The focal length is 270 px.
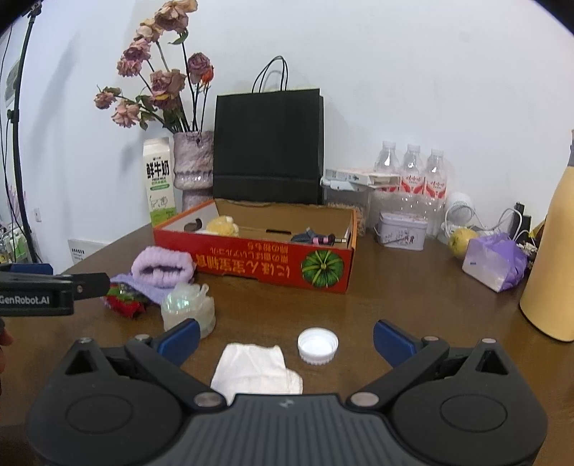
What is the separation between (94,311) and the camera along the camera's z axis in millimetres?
305

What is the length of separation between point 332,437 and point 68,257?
1.59 metres

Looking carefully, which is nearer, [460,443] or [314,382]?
[460,443]

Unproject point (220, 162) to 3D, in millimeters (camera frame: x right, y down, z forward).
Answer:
(-159, -228, 592)

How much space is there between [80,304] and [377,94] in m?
0.76

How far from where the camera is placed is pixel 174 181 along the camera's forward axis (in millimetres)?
623

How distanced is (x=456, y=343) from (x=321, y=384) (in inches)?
7.10

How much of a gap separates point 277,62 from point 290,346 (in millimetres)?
667

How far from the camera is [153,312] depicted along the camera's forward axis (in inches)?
12.57

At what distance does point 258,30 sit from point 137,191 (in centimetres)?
65.6

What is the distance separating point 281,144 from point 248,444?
57.5cm

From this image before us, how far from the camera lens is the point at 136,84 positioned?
649 millimetres

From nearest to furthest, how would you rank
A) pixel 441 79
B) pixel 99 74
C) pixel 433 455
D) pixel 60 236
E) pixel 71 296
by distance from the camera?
1. pixel 433 455
2. pixel 71 296
3. pixel 441 79
4. pixel 99 74
5. pixel 60 236

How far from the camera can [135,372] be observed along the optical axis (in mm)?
73

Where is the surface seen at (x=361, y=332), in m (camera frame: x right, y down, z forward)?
(0.087, 0.088, 0.300)

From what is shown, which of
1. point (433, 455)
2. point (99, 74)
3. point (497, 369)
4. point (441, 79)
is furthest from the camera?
point (99, 74)

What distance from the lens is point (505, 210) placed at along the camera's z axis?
555mm

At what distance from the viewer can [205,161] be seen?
60.1 centimetres

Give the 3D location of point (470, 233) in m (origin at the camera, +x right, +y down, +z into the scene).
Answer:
(0.377, -0.051, 0.457)

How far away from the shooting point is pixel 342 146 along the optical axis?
0.62m

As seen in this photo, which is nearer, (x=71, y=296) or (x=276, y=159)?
(x=71, y=296)

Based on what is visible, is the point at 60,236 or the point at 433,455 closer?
the point at 433,455

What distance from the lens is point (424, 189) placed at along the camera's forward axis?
562mm
